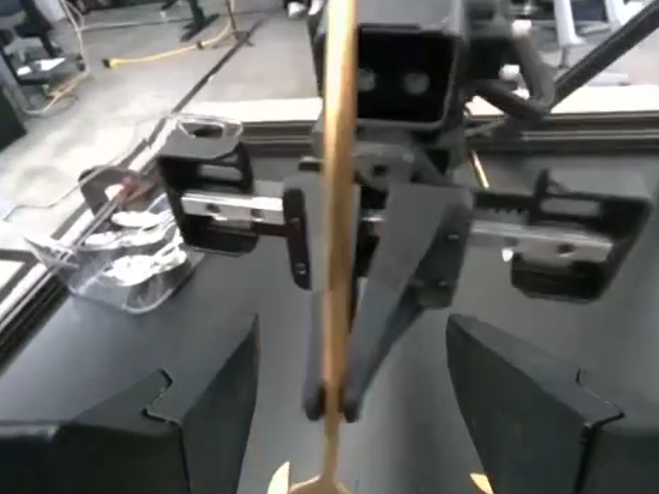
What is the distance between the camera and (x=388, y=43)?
0.523 feet

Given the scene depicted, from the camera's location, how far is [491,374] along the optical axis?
0.085 meters

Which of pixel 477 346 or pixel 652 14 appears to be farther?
pixel 652 14

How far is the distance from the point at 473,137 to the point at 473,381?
22.85 inches

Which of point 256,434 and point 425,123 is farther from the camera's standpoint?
point 256,434

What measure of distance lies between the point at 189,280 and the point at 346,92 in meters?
0.440

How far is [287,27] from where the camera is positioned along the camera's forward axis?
13.108ft

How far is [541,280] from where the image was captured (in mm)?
196

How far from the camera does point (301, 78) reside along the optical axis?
308.1 centimetres

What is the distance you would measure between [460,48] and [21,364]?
0.498 metres

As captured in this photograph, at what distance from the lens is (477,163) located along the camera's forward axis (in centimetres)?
60.0

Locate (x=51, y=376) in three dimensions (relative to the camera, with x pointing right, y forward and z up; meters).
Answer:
(-0.273, 0.434, -0.127)

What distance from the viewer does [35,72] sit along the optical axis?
11.589 ft

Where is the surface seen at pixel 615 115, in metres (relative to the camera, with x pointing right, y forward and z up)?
(0.372, 0.607, 0.172)

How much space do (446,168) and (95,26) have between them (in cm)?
578.7

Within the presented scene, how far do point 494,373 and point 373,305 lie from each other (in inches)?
2.54

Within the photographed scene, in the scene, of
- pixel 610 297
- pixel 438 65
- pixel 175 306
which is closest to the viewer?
pixel 438 65

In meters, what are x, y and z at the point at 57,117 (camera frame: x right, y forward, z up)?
(-1.989, 3.245, 0.944)

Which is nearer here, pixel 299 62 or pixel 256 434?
pixel 256 434

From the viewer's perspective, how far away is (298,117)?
0.750 m

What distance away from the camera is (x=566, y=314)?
0.407 metres

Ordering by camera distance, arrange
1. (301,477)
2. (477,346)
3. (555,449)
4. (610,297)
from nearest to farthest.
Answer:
(555,449) → (477,346) → (301,477) → (610,297)
